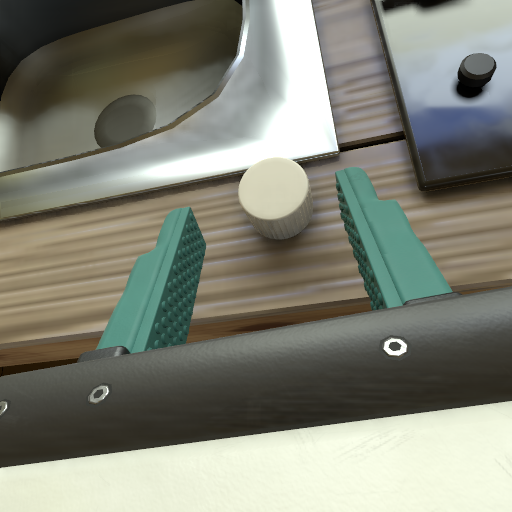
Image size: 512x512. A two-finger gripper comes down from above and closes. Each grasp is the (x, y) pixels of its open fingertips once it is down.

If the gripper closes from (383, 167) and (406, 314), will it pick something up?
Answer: No

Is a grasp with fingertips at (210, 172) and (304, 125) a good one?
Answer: No

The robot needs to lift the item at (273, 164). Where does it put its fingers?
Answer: [[228, 225], [331, 183]]

